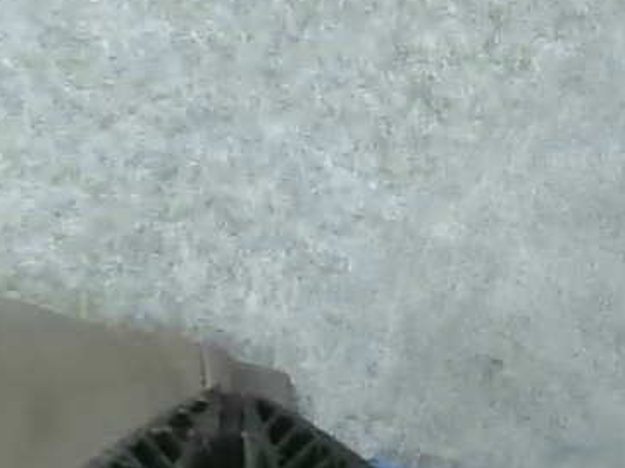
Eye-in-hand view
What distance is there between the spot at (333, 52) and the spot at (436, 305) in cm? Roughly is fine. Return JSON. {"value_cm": 8}
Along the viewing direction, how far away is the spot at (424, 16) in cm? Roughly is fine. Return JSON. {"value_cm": 23}
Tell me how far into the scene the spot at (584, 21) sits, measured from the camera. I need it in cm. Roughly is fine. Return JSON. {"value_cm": 24}
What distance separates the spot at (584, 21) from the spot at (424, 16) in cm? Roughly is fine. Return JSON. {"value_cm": 5}
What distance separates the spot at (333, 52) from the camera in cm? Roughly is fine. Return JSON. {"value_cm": 23}
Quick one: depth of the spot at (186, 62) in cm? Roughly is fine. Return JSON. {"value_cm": 22}
